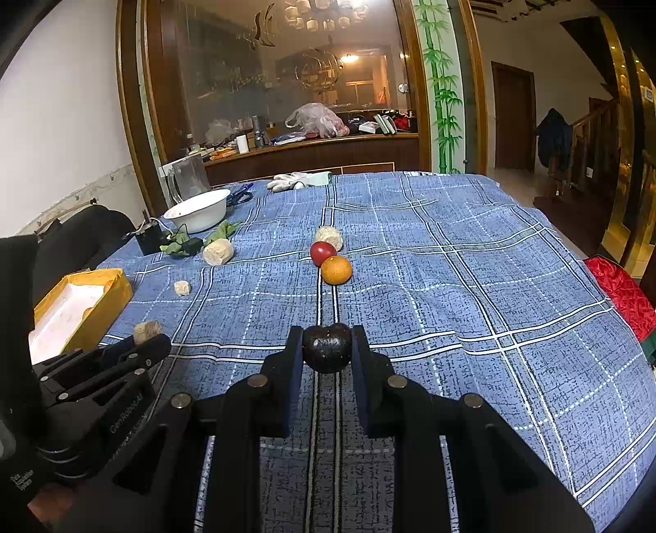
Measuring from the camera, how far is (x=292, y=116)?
3.071 ft

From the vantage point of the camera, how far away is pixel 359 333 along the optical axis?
108 mm

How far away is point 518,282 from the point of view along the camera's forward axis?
218 millimetres

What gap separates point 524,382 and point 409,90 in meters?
1.078

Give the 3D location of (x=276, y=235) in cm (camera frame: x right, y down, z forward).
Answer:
(-7.2, -5.2, 37.3)

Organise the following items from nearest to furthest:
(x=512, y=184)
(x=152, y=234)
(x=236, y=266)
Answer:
(x=236, y=266), (x=152, y=234), (x=512, y=184)

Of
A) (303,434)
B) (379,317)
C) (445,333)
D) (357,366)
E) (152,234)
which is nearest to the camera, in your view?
(357,366)

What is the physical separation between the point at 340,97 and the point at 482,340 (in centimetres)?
105.9

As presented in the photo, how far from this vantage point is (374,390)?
2.84 inches

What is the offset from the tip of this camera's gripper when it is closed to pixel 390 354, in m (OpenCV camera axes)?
(0.050, 0.029, 0.055)

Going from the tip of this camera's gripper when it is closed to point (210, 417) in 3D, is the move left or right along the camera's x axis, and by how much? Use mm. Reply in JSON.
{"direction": "left", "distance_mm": 35}

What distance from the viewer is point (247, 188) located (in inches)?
25.41

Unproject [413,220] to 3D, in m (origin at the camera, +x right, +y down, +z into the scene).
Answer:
(0.137, -0.077, 0.369)

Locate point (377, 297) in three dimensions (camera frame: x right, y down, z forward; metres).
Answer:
(0.051, 0.026, 0.237)

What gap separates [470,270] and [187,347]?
0.311 metres

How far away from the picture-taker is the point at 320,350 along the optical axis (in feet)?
0.353

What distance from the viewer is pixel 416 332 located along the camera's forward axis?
0.632ft

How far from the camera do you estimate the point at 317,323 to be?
22.3 centimetres

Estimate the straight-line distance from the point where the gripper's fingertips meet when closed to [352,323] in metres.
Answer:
0.091

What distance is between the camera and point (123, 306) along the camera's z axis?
0.902 ft

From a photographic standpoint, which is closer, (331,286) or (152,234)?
(331,286)

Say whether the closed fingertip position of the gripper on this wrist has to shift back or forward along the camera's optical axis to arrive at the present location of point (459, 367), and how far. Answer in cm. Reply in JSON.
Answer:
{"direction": "forward", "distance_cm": 2.9}

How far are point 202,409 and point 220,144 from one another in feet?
4.426

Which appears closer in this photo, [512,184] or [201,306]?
[201,306]

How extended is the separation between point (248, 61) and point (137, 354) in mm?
1267

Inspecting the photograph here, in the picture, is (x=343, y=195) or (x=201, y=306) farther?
(x=343, y=195)

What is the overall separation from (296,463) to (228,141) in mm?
1337
